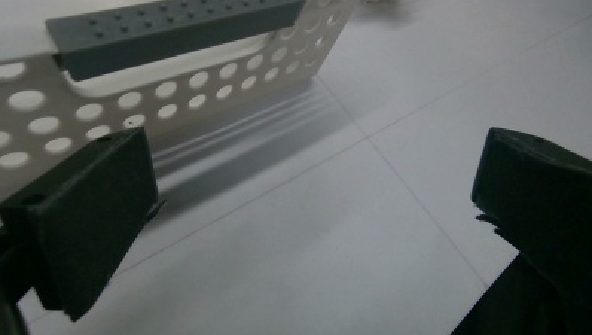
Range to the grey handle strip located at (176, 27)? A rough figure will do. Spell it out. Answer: Ninety-one millimetres.
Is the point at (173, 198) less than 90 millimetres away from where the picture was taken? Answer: No.
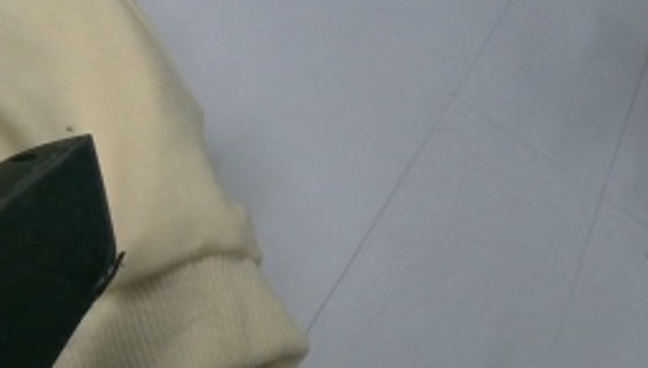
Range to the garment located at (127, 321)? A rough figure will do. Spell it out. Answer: One hundred nineteen millimetres.
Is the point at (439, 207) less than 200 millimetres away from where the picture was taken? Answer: No.
